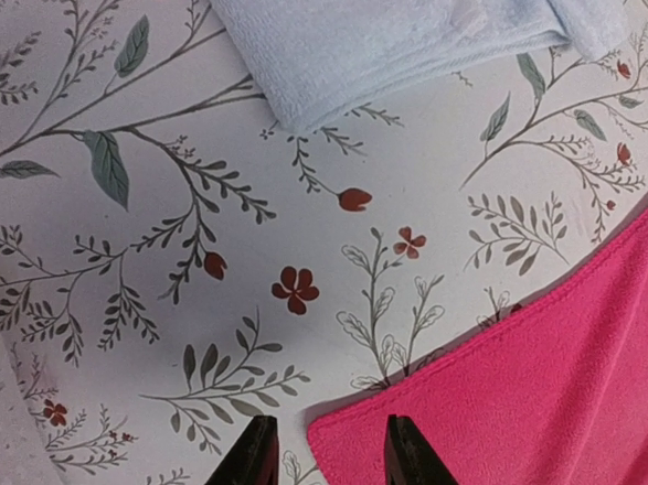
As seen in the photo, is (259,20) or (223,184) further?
(223,184)

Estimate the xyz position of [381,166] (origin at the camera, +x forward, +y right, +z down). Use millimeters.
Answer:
(139, 22, -28)

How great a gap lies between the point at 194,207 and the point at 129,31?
90mm

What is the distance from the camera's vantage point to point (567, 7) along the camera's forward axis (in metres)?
0.117

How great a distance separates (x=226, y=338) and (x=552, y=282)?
13.6 centimetres

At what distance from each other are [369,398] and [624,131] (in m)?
0.181

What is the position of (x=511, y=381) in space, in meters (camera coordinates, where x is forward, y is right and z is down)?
(0.139, 0.080, 0.060)

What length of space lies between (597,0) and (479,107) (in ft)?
0.273

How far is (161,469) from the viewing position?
0.131 metres

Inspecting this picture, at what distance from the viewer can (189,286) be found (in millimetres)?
134

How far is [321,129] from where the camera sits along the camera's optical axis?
0.452ft

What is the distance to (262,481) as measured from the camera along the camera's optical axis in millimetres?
78

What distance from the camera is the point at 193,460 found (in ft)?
0.435

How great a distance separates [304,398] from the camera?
13.5 cm

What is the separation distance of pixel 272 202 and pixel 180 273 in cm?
4.4

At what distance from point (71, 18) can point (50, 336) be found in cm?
15.1

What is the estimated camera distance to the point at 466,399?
0.454ft

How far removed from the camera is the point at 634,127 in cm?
14.6

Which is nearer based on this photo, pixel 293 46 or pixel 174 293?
pixel 293 46

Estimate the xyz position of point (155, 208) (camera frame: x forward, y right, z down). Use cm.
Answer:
(13.4, -6.5, -1.3)

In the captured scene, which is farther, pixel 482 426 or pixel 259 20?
pixel 482 426
